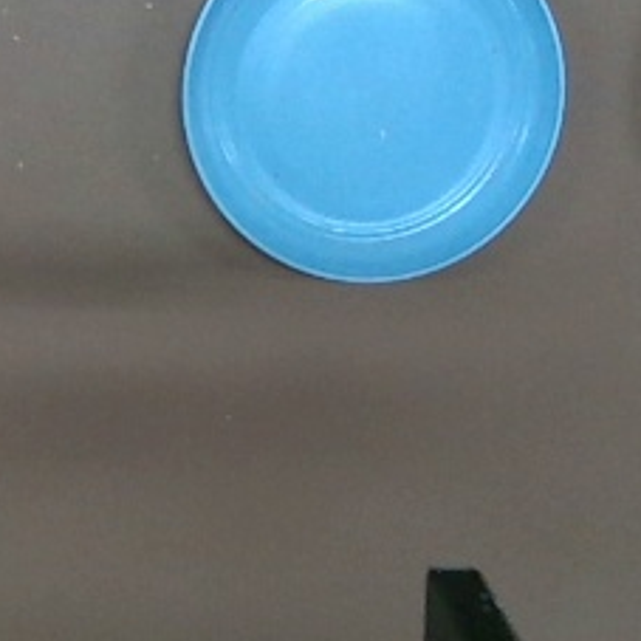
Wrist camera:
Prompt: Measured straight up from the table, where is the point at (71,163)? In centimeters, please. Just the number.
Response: 0.0

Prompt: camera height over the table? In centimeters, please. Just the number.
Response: 58.9

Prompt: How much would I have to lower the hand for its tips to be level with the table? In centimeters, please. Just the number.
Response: 43.7

